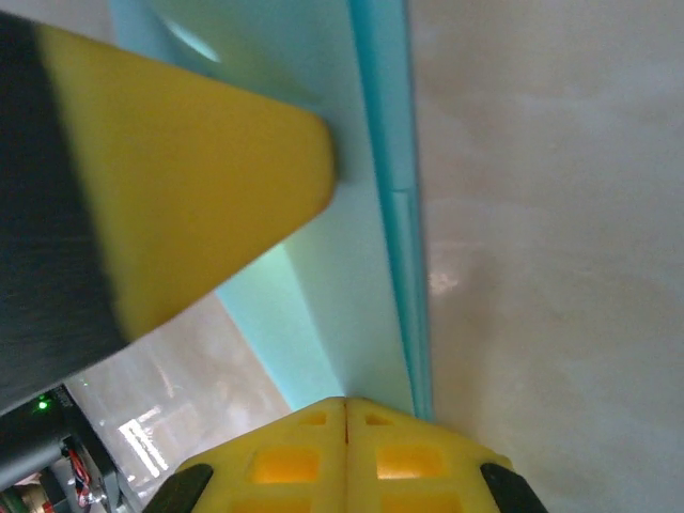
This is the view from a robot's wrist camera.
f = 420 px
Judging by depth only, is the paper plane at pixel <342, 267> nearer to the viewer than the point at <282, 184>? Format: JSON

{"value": false}

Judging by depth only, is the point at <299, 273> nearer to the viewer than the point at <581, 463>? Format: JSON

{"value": false}

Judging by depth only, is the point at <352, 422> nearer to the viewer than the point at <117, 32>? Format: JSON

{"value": true}

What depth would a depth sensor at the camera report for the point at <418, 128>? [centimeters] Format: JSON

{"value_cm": 6.4}

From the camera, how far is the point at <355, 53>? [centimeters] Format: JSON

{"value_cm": 6.7}

